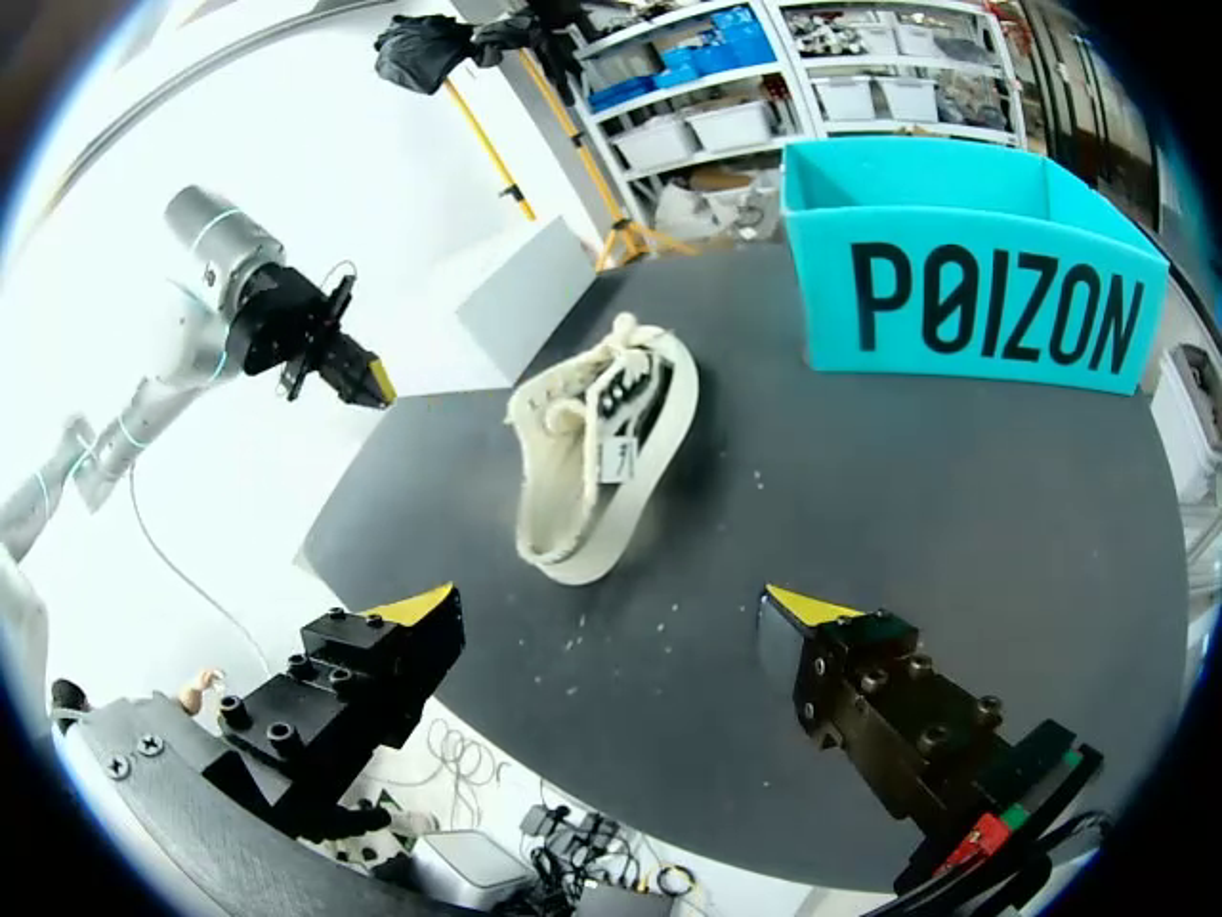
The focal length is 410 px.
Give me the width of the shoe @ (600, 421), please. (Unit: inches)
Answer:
About 5.4 inches.
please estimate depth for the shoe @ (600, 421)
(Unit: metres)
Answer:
Around 0.285 metres.
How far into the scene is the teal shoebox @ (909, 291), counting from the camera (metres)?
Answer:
Close to 0.226 metres.
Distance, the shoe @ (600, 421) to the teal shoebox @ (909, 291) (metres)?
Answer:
roughly 0.260 metres
